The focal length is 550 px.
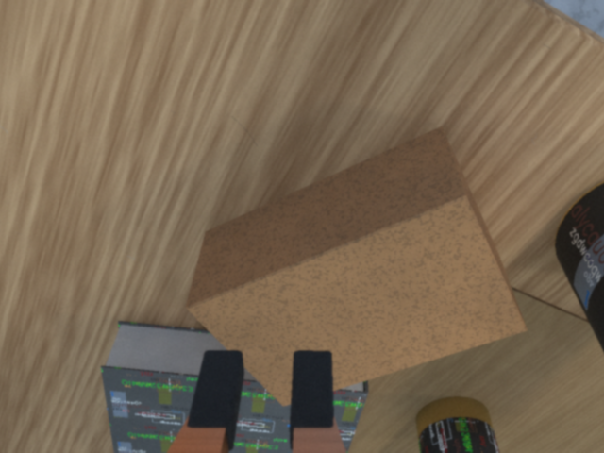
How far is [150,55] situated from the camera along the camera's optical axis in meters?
0.225

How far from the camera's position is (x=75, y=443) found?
411 millimetres

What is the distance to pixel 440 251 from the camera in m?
0.215

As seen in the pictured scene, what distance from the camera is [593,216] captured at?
24.5 centimetres

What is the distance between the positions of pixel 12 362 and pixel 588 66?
0.359 m

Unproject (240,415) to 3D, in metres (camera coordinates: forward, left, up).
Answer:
(0.321, 0.036, -0.110)

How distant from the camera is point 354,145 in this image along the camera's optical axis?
0.814 feet

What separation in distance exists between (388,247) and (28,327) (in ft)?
0.767

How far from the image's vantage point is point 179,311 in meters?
0.319

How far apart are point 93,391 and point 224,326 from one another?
0.572ft

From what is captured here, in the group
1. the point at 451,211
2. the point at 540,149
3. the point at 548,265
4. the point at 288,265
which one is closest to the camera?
the point at 451,211

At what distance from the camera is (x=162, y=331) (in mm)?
322

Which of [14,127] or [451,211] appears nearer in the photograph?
[451,211]

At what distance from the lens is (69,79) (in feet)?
0.764

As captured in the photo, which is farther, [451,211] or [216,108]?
[216,108]

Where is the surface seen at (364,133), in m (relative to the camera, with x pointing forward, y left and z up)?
(0.244, -0.028, 0.041)

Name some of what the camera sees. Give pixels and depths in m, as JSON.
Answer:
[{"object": "box", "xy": [358, 272], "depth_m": 0.223}]
